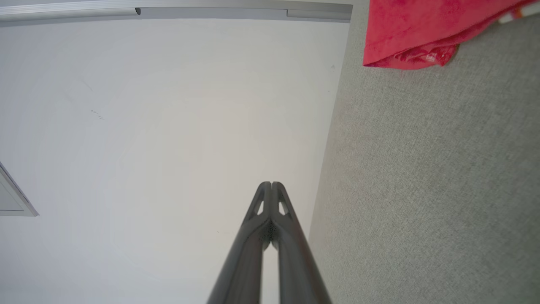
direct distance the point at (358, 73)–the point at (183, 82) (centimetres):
44.3
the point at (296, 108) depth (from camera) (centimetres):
59.9
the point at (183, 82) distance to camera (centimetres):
54.6
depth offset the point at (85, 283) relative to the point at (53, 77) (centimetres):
31.1
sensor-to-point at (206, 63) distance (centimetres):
53.2
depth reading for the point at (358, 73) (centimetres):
27.9
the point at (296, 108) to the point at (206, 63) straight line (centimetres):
26.7
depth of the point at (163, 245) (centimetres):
77.5
